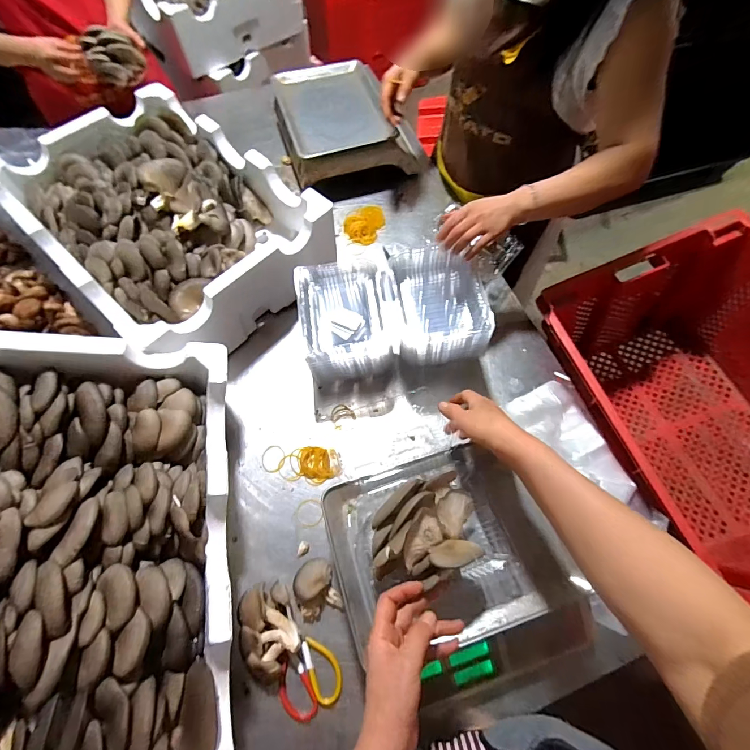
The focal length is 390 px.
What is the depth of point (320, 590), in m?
0.578
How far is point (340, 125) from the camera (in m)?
0.941
